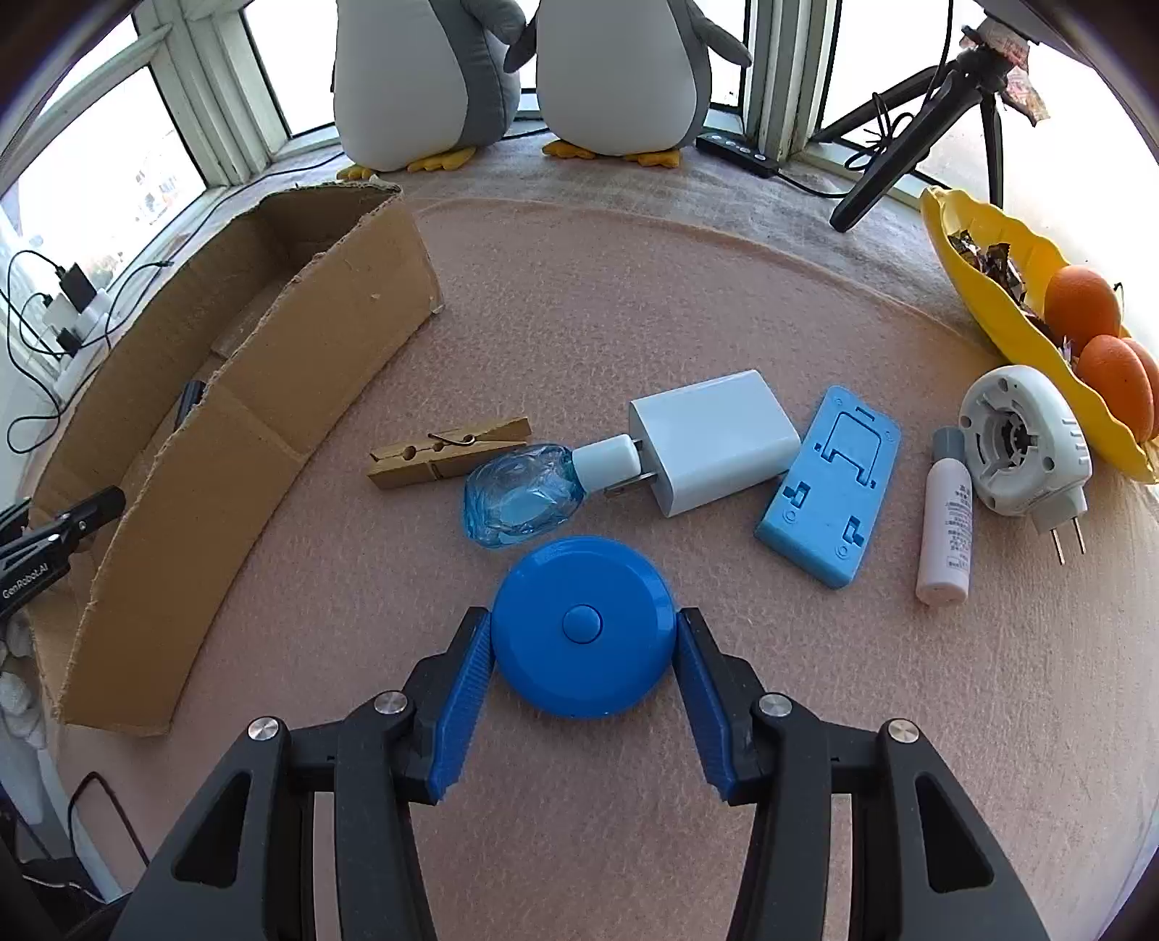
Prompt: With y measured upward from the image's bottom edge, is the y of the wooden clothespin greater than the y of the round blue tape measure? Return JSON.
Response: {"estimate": "yes"}

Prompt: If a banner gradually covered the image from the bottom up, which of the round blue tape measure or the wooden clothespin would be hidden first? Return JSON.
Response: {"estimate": "the round blue tape measure"}

